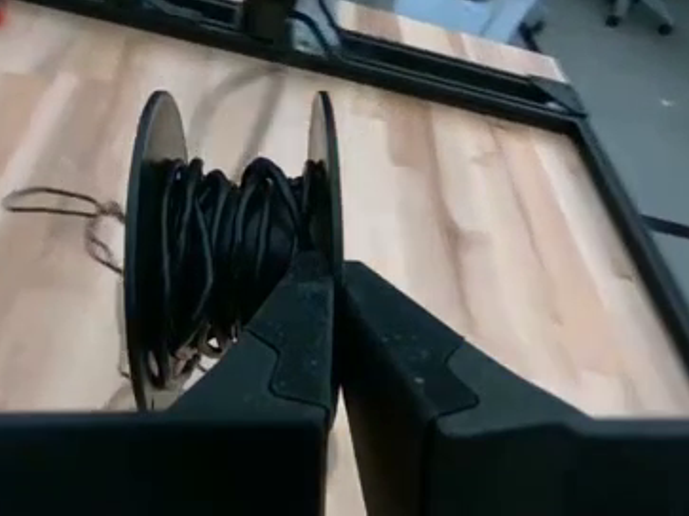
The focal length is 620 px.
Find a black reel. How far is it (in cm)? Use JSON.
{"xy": [221, 232], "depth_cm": 12.2}
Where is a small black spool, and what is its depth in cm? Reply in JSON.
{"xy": [162, 152], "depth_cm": 12.3}
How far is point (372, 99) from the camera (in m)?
0.635
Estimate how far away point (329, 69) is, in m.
0.639
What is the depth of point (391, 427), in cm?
7.0
